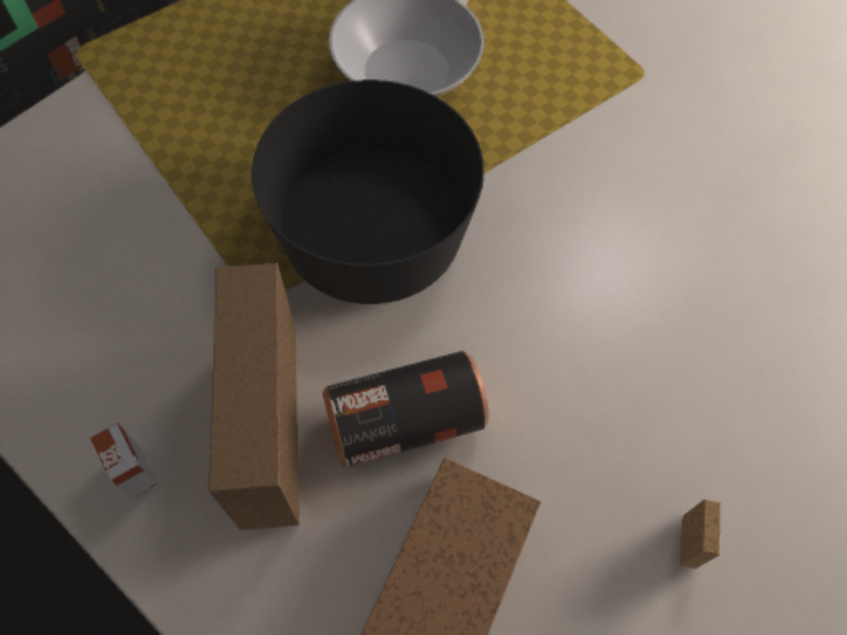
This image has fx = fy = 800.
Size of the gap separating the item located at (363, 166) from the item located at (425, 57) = 2.4 cm
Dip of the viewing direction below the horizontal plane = 63°
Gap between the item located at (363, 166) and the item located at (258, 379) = 3.0 cm
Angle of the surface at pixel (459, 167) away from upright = 9°
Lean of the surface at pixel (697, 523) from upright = 2°
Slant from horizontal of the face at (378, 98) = 82°
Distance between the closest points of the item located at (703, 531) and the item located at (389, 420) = 16.9 cm
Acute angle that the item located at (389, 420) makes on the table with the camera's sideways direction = 17°
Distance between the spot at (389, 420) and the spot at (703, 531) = 24.3 cm
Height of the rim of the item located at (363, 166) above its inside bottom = 8.1 cm
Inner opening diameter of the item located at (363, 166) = 19.4 cm
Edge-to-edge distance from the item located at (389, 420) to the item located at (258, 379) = 2.4 cm
